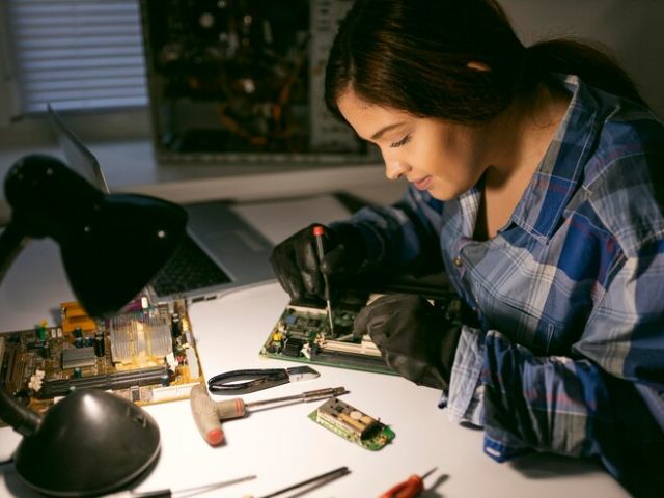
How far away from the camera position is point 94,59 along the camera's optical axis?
2.23 metres

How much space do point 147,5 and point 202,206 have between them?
0.62 meters

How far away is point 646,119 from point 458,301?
0.44 m

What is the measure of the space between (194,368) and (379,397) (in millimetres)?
304

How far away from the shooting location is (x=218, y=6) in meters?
1.87

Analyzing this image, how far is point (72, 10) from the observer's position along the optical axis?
2.14 m

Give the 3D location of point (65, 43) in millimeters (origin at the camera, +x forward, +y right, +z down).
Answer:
(2181, -910, -704)

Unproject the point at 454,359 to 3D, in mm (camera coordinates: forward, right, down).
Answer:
(955, 183, 164)

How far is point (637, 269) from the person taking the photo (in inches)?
33.1

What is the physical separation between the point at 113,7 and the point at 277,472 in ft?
6.18

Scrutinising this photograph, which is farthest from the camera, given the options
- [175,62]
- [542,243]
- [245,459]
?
[175,62]

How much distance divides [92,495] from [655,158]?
88 cm

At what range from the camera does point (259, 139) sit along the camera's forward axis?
6.68 ft

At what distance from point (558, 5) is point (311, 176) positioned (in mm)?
826

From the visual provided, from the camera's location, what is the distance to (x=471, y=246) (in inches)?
48.3

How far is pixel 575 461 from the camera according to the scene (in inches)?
35.1

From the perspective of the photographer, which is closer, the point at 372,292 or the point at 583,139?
the point at 583,139

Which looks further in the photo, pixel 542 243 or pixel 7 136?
pixel 7 136

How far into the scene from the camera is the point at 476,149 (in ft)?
3.55

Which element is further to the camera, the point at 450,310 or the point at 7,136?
the point at 7,136

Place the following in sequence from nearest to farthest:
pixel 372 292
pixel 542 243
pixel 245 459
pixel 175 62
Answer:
pixel 245 459 → pixel 542 243 → pixel 372 292 → pixel 175 62

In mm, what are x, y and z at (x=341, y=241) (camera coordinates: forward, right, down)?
(1342, 21, -16)

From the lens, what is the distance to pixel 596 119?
3.28 feet
